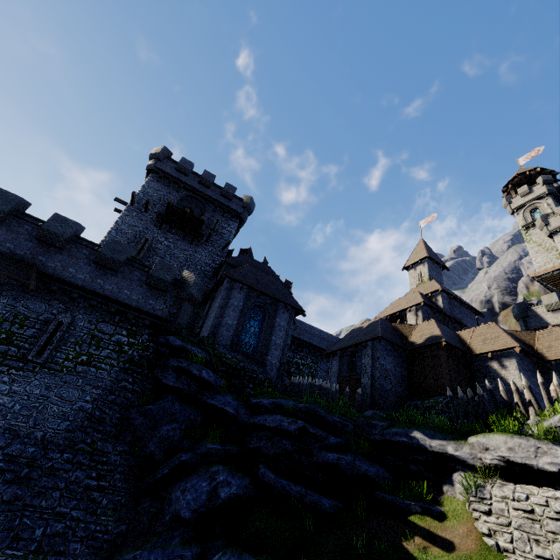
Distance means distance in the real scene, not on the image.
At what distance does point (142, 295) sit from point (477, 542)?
1852 cm

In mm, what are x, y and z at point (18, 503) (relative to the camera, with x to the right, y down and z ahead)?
(-10567, 9045, 11328)

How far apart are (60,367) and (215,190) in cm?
2208

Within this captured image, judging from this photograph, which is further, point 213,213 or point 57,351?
point 213,213

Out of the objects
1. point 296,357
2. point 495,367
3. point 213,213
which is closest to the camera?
point 495,367

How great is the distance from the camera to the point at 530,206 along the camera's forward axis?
4538cm

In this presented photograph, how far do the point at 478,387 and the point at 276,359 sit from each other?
1165 centimetres

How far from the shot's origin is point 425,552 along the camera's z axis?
31.2ft

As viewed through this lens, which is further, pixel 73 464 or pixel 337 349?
pixel 337 349

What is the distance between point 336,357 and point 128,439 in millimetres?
16781

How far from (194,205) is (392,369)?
24.0 metres

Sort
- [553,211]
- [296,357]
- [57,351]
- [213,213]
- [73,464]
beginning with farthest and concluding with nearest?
[553,211] > [296,357] > [213,213] > [57,351] > [73,464]

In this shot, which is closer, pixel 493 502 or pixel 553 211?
pixel 493 502

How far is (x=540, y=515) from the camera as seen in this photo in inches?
336

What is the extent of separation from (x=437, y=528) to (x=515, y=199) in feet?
183

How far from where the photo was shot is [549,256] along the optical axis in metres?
39.9

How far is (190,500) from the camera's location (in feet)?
37.8

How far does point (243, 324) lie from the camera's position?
19.7 metres

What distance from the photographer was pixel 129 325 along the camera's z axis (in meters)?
16.3

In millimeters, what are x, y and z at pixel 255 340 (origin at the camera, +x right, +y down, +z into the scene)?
(-1794, 4374, 20141)

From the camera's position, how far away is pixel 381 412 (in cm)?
1520

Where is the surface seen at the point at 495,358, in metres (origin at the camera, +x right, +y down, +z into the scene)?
(15.03, 5.46, 19.52)

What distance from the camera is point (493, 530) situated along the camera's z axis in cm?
926
